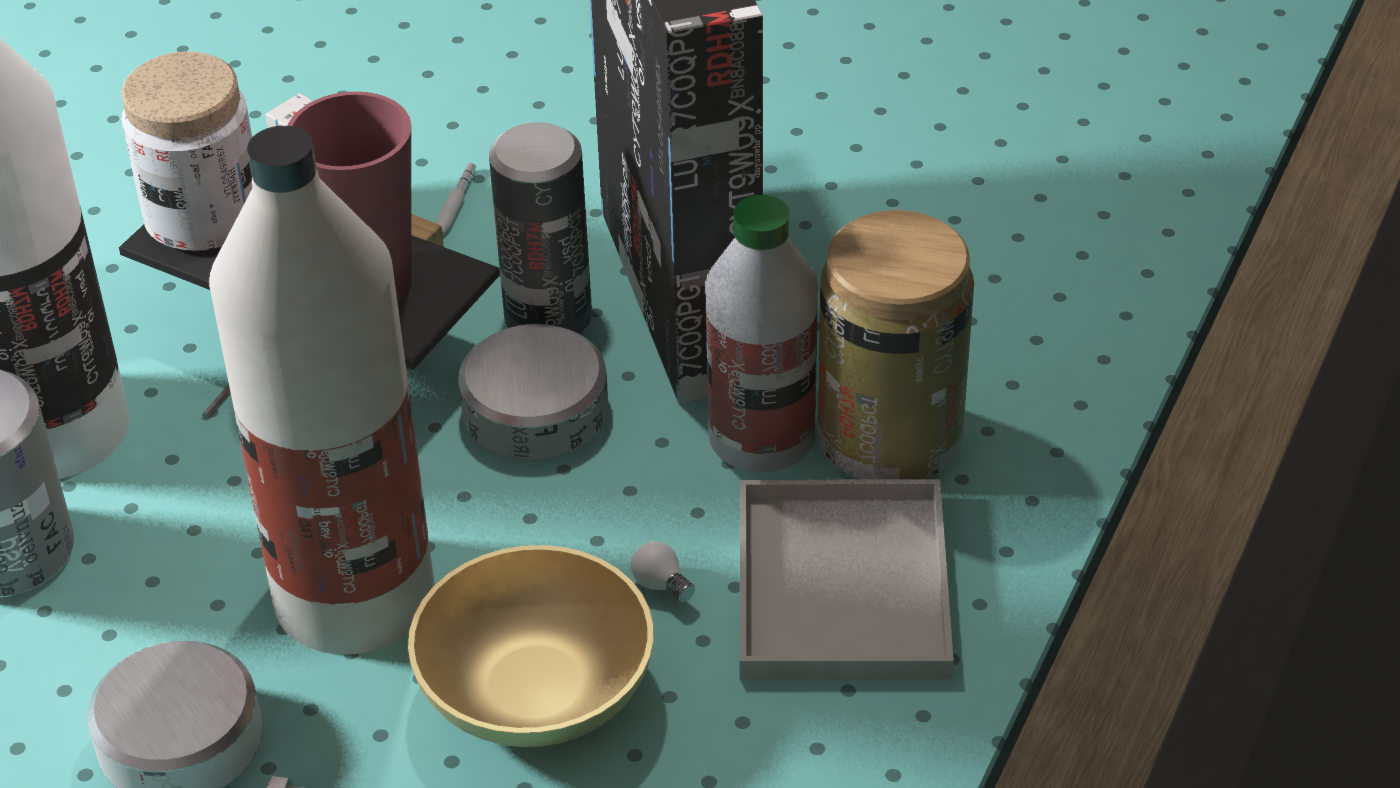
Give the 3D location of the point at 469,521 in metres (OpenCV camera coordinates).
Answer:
(-0.129, 0.071, 1.459)

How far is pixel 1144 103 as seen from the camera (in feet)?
5.639

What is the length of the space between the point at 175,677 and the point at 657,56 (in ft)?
1.336

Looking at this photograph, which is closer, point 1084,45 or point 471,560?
point 471,560

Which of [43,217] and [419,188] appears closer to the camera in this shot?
[43,217]

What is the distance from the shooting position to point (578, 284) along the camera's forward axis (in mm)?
1535

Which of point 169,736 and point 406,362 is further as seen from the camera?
point 406,362

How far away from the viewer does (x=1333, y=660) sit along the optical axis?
80.5 centimetres

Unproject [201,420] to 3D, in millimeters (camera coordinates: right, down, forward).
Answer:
(-290, 15, 1521)

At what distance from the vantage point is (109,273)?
1615 millimetres

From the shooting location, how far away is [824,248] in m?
1.620

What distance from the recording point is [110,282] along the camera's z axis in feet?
5.280

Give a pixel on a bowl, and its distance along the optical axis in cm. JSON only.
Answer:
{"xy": [531, 645], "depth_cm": 138.8}

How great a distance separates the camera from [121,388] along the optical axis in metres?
1.503

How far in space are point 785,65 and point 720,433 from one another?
37.2 centimetres

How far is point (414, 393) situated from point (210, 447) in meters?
0.122

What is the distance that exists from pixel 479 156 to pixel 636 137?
23.8cm

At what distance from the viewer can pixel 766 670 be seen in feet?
4.490

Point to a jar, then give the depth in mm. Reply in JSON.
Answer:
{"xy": [188, 148], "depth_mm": 1472}
